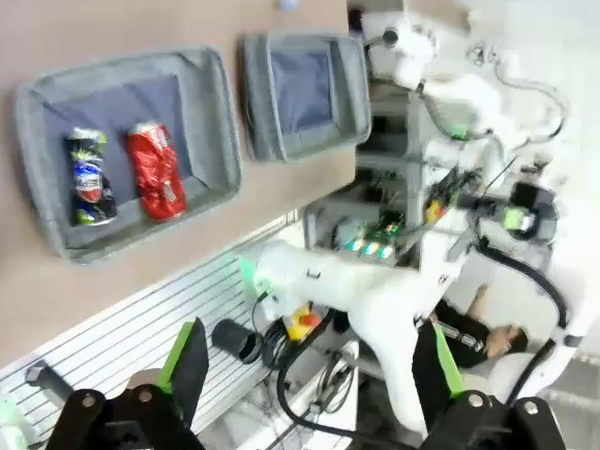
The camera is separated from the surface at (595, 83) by 2.3m.
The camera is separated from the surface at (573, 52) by 2.3m.
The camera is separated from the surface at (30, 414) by 0.5m.
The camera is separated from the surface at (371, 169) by 2.5m.
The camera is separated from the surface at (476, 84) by 1.3m.
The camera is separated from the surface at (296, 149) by 0.7m.
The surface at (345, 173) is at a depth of 0.9m.
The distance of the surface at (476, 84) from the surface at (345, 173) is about 0.8m.
